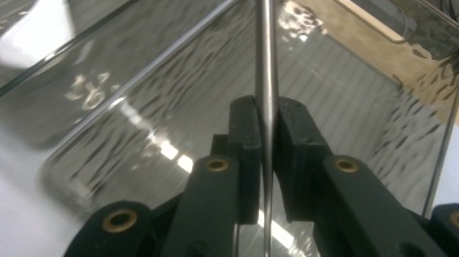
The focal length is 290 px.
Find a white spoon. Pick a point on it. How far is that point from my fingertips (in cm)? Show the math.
Where the fingertips would meet: at (262, 117), depth ~ 11.2 cm
White spoon: at (43, 31), depth ~ 19.8 cm
Forward = object depth - fingertip depth = 19.8 - 11.2 = 8.6 cm
Right of the fingertips ~ -14.7 cm
Down from the fingertips ~ -5.5 cm
Distance = sqrt(forward**2 + right**2 + down**2) = sqrt(8.6**2 + (-14.7)**2 + (-5.5)**2) = 17.9 cm
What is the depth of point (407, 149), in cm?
20.1
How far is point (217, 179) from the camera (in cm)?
6.3
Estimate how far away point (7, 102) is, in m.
0.123
